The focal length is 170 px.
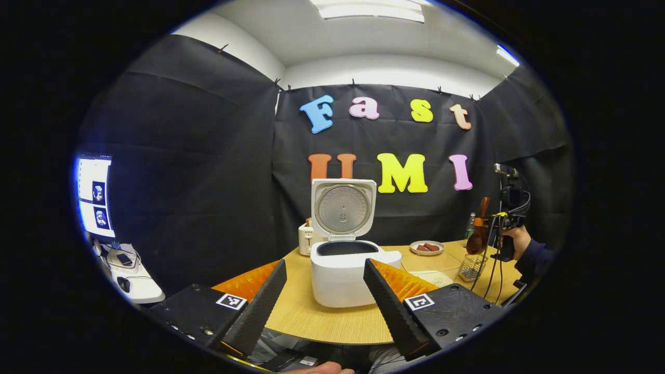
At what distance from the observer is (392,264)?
1.080 feet

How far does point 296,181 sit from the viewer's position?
1103mm

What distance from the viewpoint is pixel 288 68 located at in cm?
176.7

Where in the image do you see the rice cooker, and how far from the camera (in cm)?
(340, 270), 31.7 cm

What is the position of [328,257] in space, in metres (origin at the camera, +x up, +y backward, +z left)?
(-0.186, -0.363, 0.009)

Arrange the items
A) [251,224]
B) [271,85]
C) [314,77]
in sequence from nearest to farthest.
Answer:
[251,224] < [271,85] < [314,77]

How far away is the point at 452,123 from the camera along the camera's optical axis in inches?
38.42

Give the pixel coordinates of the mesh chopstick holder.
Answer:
(471, 267)

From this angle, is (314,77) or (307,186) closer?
(307,186)

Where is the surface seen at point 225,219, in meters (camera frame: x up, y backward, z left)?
(-0.188, -0.754, 0.581)

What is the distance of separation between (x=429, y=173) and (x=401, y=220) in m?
0.42

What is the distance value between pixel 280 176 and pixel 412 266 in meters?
0.99

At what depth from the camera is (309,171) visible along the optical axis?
1.12 m

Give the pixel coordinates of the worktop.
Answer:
[321, 321]

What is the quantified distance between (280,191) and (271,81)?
3.432ft

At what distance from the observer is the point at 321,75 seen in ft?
5.45

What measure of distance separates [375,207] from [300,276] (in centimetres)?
69.3

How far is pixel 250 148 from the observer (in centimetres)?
92.6

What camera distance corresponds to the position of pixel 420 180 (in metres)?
1.01

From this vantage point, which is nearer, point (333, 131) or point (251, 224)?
point (251, 224)
